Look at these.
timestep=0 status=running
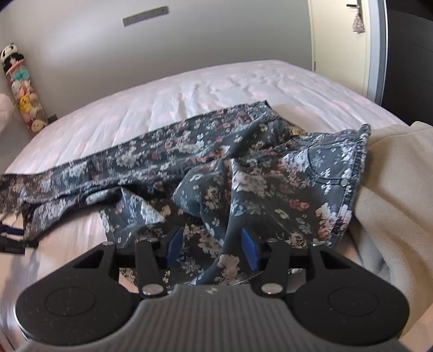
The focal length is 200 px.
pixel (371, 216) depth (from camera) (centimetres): 15.2
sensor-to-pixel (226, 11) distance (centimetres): 132.0
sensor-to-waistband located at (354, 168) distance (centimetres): 18.1
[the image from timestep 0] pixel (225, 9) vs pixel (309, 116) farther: pixel (225, 9)
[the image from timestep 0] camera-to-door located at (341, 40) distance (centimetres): 115.7
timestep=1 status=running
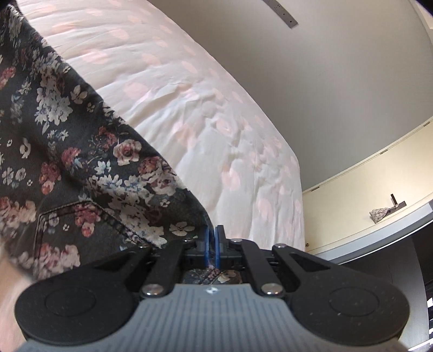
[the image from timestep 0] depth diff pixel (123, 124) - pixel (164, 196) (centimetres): 30.3
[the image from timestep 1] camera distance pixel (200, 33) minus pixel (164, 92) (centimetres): 90.7
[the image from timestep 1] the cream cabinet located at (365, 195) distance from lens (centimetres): 133.6
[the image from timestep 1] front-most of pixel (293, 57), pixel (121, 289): pixel (121, 289)
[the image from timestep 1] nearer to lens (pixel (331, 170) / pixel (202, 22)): pixel (202, 22)
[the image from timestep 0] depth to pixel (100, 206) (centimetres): 30.7
